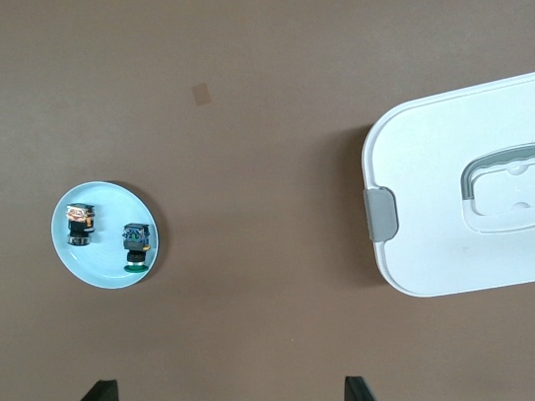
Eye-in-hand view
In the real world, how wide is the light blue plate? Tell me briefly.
Around 18.5 centimetres across.
